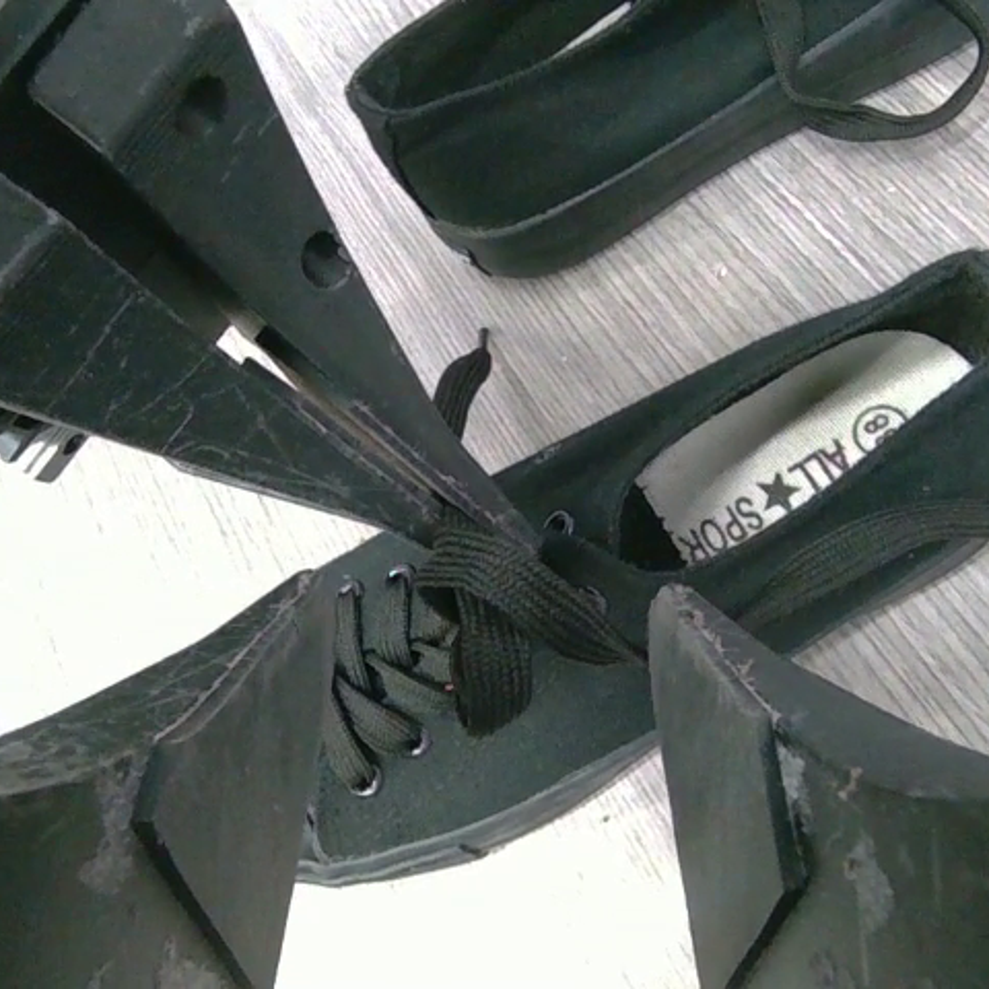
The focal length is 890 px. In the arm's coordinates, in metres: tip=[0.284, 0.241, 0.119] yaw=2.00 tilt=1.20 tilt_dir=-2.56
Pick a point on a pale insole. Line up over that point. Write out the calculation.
Pale insole: at (775, 448)
Going straight down, the gripper lands at: (487, 597)
Error right in the image ≈ 0.043 m
Error up in the image ≈ 0.049 m
Image right, in the arm's axes = (cos(yaw), sin(yaw)) = (cos(2.00), sin(2.00)) = (-0.416, 0.909)
Image up, in the arm's axes = (-sin(yaw), cos(yaw)) = (-0.909, -0.416)
Move = error right * image right + error up * image up = 0.043 * (-0.416, 0.909) + 0.049 * (-0.909, -0.416) = (-0.062, 0.019) m
New position = tip + move = (0.284, 0.241) + (-0.062, 0.019) = (0.222, 0.260) m
Length of the move = sqrt((-0.062)^2 + 0.019^2) = 0.065 m
Lined up before the move (within 0.02 m)? 0.065 >= 0.02, so no
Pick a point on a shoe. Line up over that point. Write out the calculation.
Shoe: at (553, 112)
Going straight down, the gripper lands at: (487, 597)
Error right in the image ≈ -0.003 m
Error up in the image ≈ 0.140 m
Image right, in the arm's axes = (cos(yaw), sin(yaw)) = (cos(2.00), sin(2.00)) = (-0.416, 0.909)
Image up, in the arm's axes = (-sin(yaw), cos(yaw)) = (-0.909, -0.416)
Move = error right * image right + error up * image up = -0.003 * (-0.416, 0.909) + 0.140 * (-0.909, -0.416) = (-0.126, -0.061) m
New position = tip + move = (0.284, 0.241) + (-0.126, -0.061) = (0.158, 0.180) m
Length of the move = sqrt((-0.126)^2 + (-0.061)^2) = 0.140 m
Lined up before the move (within 0.02 m)? 0.140 >= 0.02, so no
